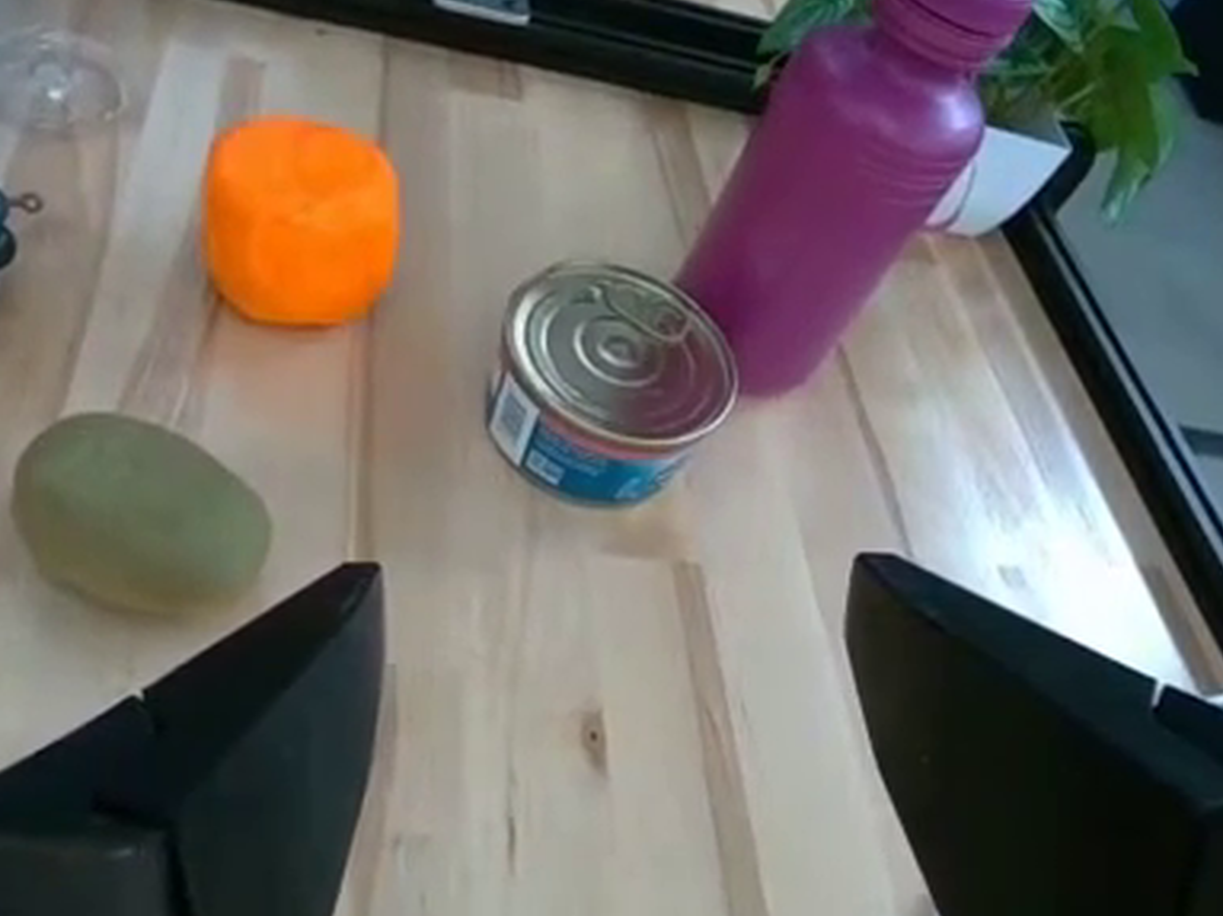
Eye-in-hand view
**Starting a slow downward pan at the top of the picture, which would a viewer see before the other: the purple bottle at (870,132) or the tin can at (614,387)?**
The purple bottle.

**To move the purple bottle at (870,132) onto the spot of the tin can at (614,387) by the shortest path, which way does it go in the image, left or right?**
Left.

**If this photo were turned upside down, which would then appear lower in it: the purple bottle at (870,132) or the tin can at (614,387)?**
The purple bottle.

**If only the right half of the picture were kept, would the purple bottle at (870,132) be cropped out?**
No.

